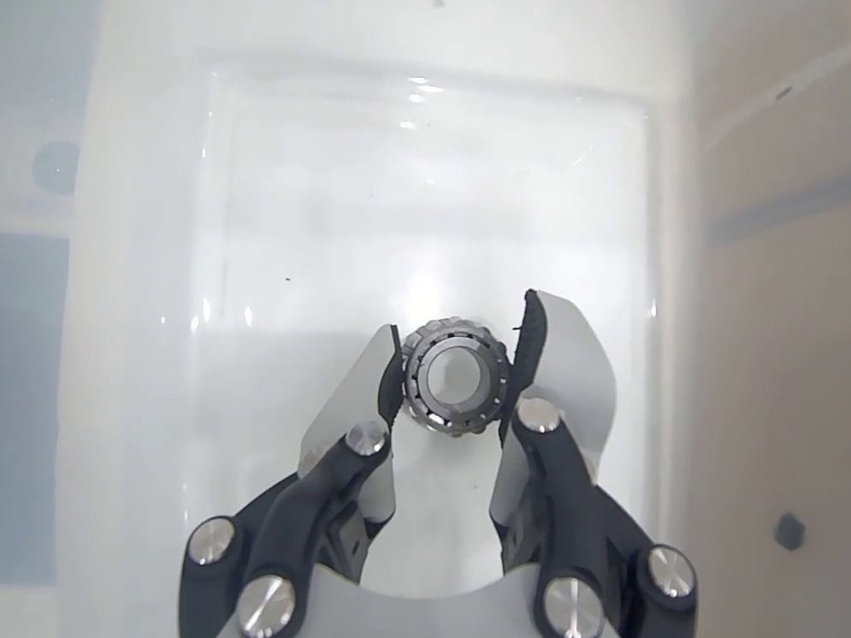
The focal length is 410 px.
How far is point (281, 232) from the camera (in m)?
0.141
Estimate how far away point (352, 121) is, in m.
0.146
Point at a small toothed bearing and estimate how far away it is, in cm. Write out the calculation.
Location: (457, 367)
Edge pixels: (454, 317), (459, 435)
Size in pixels = sqrt((459 - 454)**2 + (435 - 317)**2) = 118 px
Real size ~ 3.5 cm
Distance from the camera = focal length * real size / size in pixels = 410 * 3.5 / 118 = 12.2 cm
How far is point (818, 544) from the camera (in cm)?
10.4
